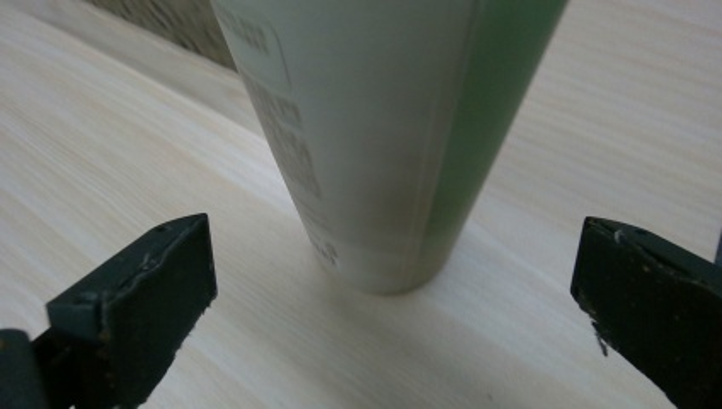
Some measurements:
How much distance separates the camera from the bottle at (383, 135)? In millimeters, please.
83 millimeters
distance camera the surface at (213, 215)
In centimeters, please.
21.5 centimeters
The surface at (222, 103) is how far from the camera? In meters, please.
0.257 meters
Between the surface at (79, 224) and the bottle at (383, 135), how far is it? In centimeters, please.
21.7 centimeters
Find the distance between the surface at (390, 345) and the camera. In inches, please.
7.0 inches
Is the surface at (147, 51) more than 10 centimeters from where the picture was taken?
yes
